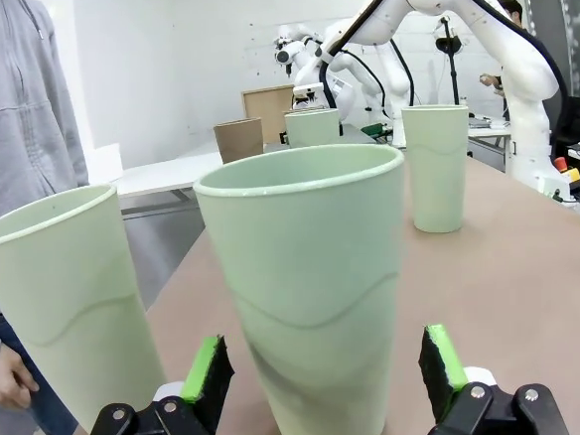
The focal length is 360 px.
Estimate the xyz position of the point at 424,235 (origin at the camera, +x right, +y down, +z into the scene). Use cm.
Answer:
(17.6, 2.2, 44.7)

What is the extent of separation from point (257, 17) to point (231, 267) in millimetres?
3677

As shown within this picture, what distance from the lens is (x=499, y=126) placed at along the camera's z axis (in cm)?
199.3

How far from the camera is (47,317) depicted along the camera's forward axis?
0.134 metres

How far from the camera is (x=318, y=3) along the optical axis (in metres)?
3.138

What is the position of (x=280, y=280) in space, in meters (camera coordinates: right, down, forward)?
(-0.003, 0.022, 0.127)

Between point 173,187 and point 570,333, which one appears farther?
point 173,187

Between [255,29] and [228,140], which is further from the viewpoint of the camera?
[255,29]

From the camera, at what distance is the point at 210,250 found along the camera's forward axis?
1.640 ft

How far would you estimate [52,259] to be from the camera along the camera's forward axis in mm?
131

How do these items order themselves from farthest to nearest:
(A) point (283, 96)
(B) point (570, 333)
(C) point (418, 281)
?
(A) point (283, 96) → (C) point (418, 281) → (B) point (570, 333)

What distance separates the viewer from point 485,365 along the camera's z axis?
0.712 feet

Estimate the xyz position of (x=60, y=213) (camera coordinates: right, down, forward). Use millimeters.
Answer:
(-144, -5, 194)

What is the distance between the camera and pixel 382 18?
785mm

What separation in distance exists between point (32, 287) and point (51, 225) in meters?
0.030

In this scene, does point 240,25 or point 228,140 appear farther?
point 240,25

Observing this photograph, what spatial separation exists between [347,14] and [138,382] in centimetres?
372.8

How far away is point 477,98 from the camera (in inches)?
131.17

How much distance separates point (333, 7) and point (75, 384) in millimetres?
3744

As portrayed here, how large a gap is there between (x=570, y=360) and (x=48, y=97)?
0.759 metres

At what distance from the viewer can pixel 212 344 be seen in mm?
125

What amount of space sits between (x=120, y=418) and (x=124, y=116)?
2.306 meters

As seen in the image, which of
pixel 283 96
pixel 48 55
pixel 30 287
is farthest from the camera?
pixel 283 96
